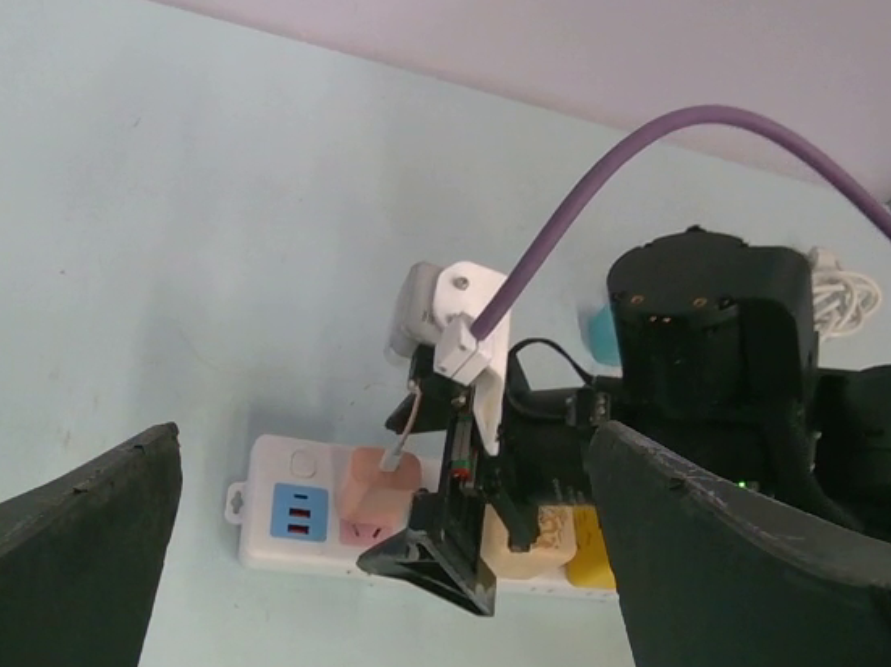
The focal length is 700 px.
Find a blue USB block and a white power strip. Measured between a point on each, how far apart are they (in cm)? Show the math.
Blue USB block: at (298, 501), depth ~ 42.7 cm
White power strip: at (312, 545), depth ~ 41.6 cm
Gap across the image ~ 2.6 cm
Depth gap = 42.7 - 41.6 = 1.1 cm
Distance = sqrt(gap across the image**2 + depth gap**2) = sqrt(2.6**2 + 1.1**2) = 2.8 cm
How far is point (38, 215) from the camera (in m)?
0.508
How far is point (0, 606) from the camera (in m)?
0.081
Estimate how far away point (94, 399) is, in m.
0.450
